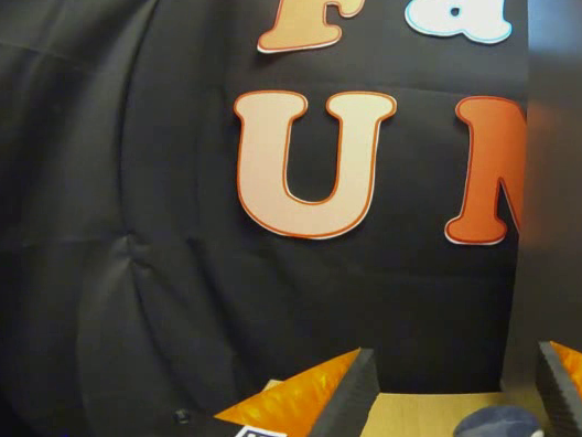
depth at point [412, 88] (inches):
23
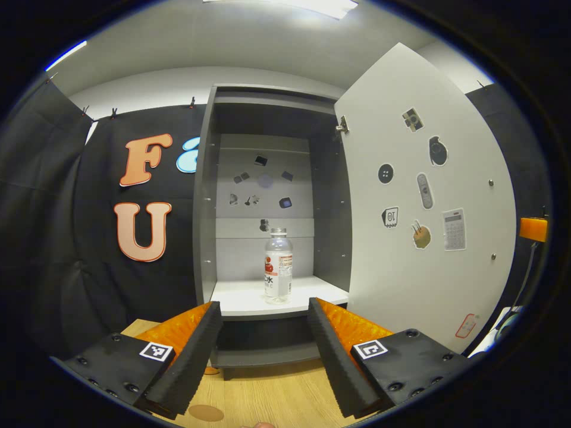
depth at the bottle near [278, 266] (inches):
16
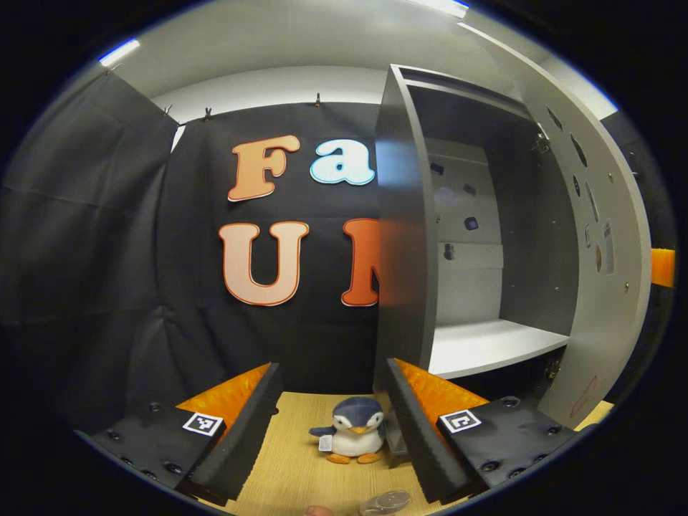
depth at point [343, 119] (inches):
32
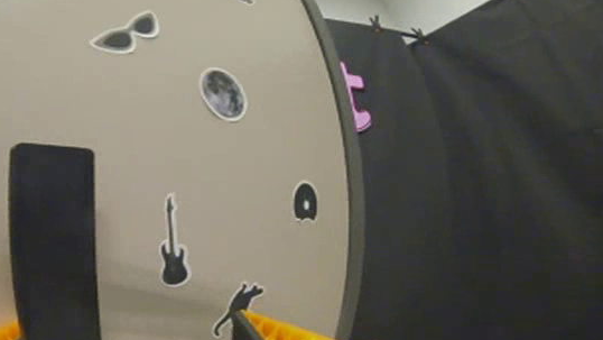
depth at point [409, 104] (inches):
44
